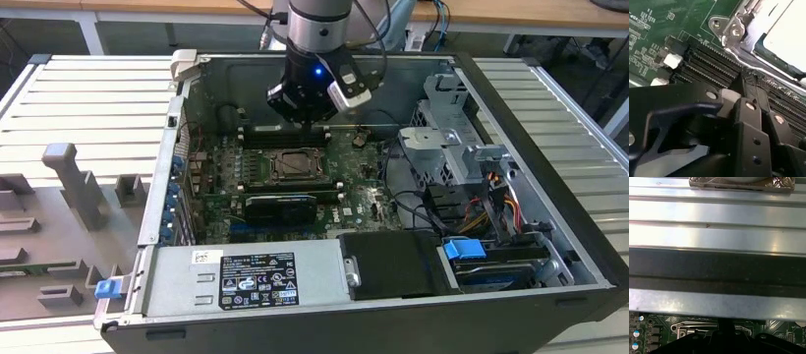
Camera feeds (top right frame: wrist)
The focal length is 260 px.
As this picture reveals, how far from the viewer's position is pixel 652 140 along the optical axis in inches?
3.61

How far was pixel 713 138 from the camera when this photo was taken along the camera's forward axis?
0.112m

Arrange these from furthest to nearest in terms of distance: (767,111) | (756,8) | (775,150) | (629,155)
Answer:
(756,8) → (767,111) → (775,150) → (629,155)

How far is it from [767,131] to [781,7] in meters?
0.074

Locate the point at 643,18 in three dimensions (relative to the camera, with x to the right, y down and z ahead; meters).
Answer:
(-0.045, -0.043, 0.166)

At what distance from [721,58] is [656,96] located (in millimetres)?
87

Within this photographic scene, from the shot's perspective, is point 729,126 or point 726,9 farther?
point 726,9

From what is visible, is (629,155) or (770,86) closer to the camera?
(629,155)

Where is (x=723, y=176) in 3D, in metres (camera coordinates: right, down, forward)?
(0.002, 0.026, 0.078)

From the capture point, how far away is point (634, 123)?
77mm

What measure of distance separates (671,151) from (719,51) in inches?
3.51

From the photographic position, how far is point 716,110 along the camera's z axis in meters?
0.108

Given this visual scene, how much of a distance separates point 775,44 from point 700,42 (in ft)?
0.158

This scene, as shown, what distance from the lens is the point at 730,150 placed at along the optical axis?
0.291 ft

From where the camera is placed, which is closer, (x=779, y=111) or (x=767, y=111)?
(x=767, y=111)

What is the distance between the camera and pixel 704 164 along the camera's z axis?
3.13 inches

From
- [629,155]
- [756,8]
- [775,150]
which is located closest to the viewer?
[629,155]

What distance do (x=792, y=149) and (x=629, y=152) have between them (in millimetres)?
59

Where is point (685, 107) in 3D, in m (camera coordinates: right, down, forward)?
(-0.012, 0.007, 0.097)

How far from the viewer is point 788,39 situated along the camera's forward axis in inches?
6.21

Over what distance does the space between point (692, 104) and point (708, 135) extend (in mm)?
18

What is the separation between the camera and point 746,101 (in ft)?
0.401

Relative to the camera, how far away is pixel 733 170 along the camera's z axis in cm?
7.4
